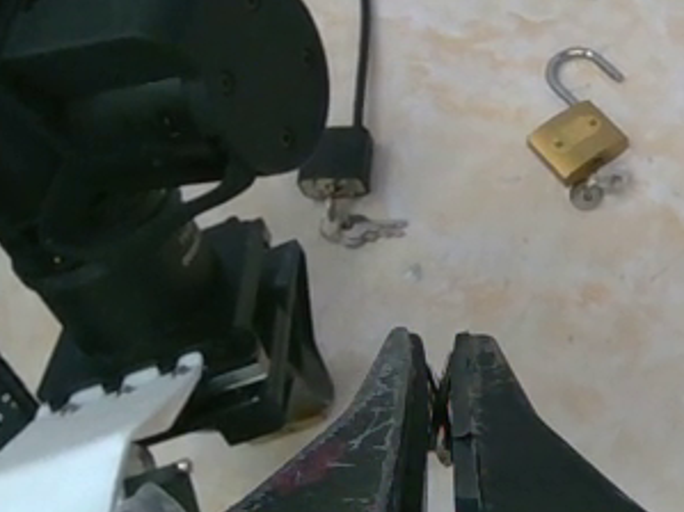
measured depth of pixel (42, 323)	53 cm
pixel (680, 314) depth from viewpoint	41 cm
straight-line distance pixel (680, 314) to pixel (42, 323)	32 cm
